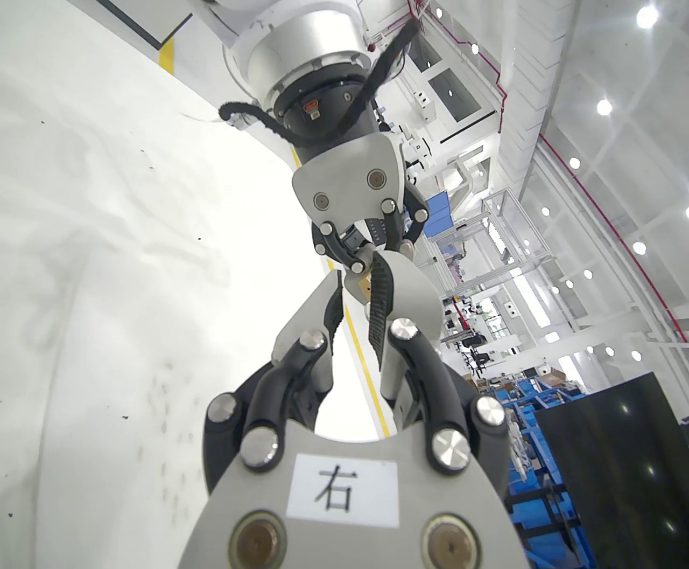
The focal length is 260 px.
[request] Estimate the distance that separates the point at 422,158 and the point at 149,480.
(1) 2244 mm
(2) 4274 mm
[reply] 2
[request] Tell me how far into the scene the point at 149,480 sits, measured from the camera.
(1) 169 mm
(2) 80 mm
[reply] 1
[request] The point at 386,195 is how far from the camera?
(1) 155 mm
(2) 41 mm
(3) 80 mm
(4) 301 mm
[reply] 1
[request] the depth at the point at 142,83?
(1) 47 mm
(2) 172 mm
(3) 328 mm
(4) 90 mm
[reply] 3
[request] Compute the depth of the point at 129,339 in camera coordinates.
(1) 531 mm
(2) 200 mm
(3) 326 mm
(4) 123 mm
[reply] 2
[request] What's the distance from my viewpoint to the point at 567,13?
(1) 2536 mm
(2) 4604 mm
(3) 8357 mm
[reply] 1
